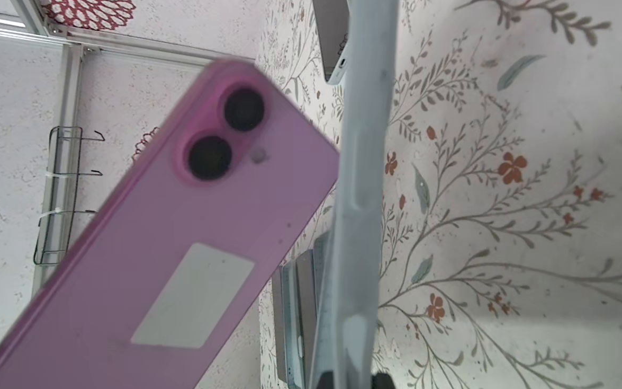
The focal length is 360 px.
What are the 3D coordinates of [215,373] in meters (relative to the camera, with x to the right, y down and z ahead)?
(-0.186, 0.339, 0.755)

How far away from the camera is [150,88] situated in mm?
862

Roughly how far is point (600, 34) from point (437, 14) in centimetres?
10.2

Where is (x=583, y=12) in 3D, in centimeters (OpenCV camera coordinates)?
(9.8, -6.1, 11.5)

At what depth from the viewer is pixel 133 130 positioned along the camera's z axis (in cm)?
83.0

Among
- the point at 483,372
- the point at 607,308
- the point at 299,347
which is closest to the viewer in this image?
the point at 607,308

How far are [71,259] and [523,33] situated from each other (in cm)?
18.1

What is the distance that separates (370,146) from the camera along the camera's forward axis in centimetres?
8.0

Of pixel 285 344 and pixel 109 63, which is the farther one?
pixel 109 63

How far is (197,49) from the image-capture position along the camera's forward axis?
34.68 inches

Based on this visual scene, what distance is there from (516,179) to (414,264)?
0.089m

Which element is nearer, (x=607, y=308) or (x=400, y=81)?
(x=607, y=308)

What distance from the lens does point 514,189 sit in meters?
0.143

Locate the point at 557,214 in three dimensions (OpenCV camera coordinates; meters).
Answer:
(0.094, 0.007, 0.124)

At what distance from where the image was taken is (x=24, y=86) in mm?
785

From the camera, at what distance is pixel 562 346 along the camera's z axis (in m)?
0.121

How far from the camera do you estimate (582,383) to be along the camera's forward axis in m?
0.114

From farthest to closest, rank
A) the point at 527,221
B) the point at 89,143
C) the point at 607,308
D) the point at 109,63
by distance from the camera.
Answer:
the point at 109,63
the point at 89,143
the point at 527,221
the point at 607,308

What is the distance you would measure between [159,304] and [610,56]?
0.174 metres

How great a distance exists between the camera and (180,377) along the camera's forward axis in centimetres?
15.2

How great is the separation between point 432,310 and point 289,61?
16.84 inches

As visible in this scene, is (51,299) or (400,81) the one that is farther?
(400,81)

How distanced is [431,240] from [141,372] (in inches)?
5.83
